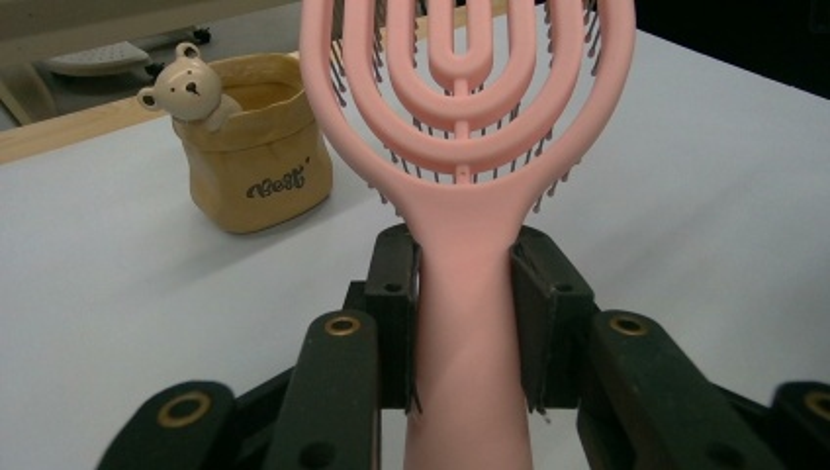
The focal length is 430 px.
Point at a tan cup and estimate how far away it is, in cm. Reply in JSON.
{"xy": [261, 161], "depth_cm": 22.3}
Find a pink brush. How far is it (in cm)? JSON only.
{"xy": [486, 149], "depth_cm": 8.3}
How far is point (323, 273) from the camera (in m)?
0.237
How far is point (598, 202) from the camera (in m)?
0.275
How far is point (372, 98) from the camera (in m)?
0.085
